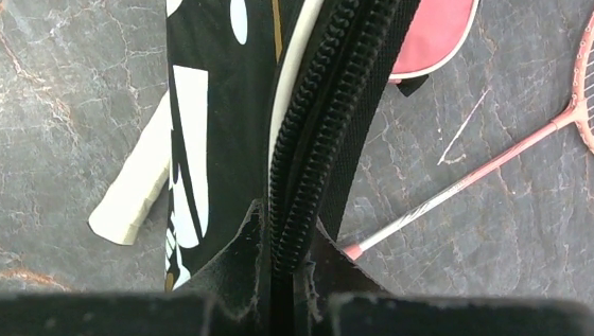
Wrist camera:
**Question:** How do the point at <18, 63> and the point at <199, 78> compare, which is closer to the camera?
**Answer:** The point at <199, 78>, it seems.

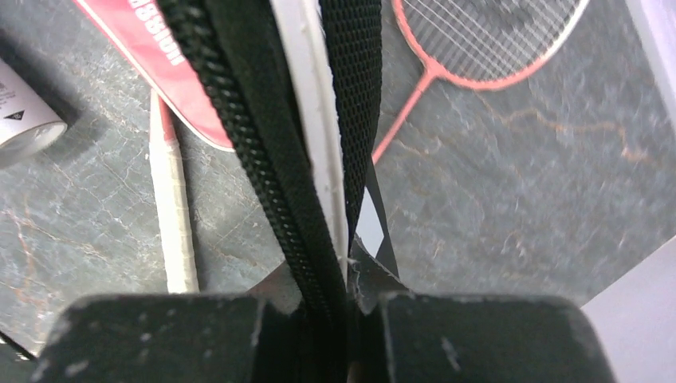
**Question:** How do the point at <484, 292> and the point at <287, 134> compare, which is closer to the camera?
**Answer:** The point at <287, 134>, it seems.

